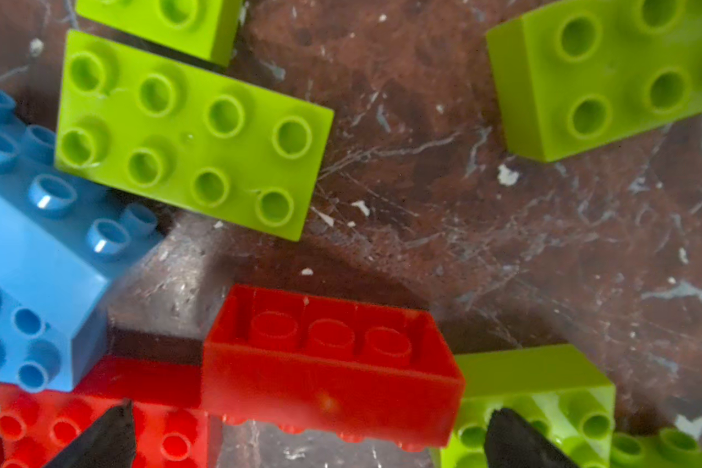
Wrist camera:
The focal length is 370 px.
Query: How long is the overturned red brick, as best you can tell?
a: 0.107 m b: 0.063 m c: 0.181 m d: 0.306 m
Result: b
